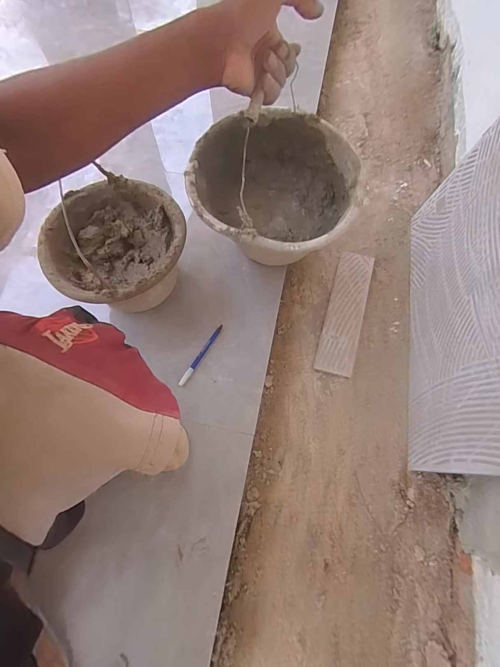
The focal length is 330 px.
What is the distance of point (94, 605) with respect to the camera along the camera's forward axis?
1.667ft

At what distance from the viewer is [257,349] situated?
0.658 metres

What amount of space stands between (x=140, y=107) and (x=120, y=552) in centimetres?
62.6

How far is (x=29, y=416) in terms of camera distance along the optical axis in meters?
0.182

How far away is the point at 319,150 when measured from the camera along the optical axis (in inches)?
24.00

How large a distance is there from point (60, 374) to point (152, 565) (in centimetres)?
48.4

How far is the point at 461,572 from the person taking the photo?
0.549 meters

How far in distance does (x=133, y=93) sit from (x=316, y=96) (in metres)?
0.903

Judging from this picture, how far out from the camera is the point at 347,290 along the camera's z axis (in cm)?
75.9

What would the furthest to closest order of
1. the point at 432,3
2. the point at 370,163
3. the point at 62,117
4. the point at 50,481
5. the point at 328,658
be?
1. the point at 432,3
2. the point at 370,163
3. the point at 328,658
4. the point at 62,117
5. the point at 50,481

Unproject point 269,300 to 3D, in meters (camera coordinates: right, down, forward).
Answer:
(0.042, -0.070, 0.702)

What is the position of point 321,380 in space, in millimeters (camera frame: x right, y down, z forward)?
(149, 99, 692)

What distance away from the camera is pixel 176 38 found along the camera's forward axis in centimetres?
30.3

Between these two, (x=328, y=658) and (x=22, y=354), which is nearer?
(x=22, y=354)

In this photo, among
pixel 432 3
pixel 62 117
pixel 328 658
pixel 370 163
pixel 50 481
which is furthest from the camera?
pixel 432 3

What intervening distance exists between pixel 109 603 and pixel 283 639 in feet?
0.920

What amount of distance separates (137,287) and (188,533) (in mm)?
417

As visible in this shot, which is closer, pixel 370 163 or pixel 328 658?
pixel 328 658

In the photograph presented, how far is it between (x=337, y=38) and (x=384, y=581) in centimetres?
154.1

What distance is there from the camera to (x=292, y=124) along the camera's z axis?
567mm

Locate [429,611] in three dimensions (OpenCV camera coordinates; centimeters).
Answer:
(29.2, 45.4, 53.9)

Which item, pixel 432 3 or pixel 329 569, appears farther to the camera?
pixel 432 3

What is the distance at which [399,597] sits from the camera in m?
0.550
